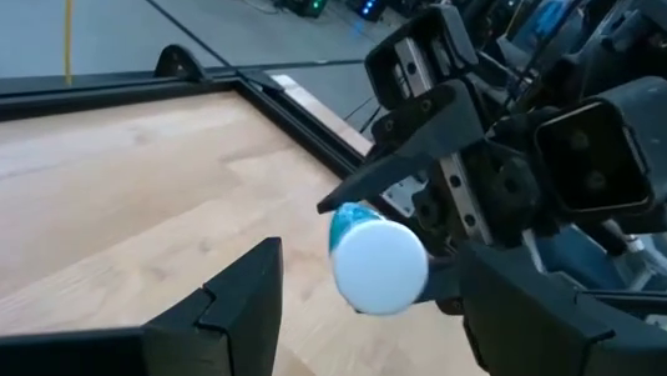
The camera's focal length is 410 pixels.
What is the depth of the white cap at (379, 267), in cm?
10.4
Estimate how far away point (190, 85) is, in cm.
54.5
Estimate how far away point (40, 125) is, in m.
0.378
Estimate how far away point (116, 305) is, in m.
0.289
